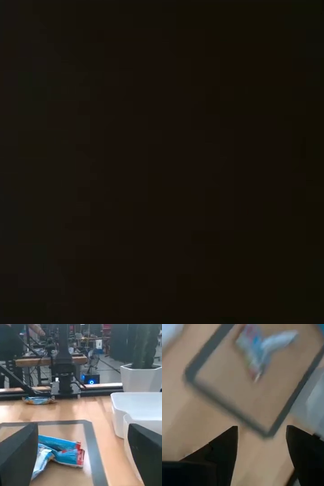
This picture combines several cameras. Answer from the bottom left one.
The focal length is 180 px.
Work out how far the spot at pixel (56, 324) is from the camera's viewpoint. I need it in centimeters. ~50.9 cm
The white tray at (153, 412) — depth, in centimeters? ~56.5 cm
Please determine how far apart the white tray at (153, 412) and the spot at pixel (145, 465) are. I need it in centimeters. ~50.8 cm
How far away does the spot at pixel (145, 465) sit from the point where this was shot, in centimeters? ~9.2 cm
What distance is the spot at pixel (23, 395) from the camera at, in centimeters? ~76.7 cm
